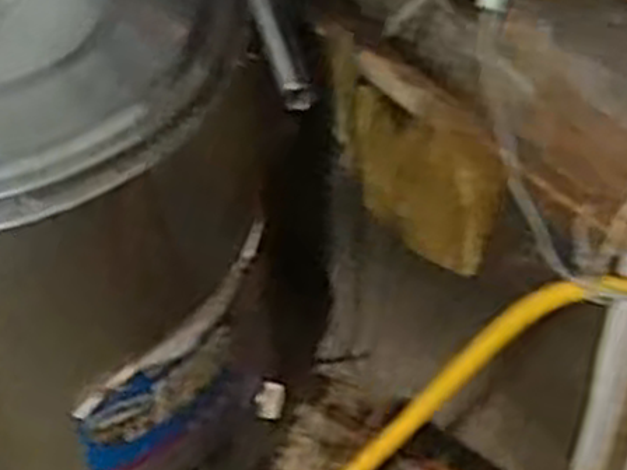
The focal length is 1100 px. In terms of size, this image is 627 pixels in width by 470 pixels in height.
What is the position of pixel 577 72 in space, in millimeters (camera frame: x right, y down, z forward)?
(226, -141, 946)

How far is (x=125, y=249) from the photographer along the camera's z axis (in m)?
1.310

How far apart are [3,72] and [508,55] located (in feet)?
1.602

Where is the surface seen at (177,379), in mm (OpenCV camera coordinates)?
(-144, 150, 1162)

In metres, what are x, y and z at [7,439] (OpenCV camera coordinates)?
(-0.343, 0.228, 1.240)

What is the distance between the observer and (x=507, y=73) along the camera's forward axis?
100.6 cm

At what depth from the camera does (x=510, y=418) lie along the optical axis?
1429 mm

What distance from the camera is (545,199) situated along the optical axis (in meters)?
0.908

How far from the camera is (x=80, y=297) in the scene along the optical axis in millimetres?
1269

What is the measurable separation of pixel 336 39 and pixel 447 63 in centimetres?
17.2

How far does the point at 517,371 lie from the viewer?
1.418m

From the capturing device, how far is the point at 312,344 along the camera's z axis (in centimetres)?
164.5

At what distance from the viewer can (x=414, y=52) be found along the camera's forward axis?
118.4 centimetres

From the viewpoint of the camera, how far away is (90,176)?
3.017 ft

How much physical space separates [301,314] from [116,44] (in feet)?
1.889
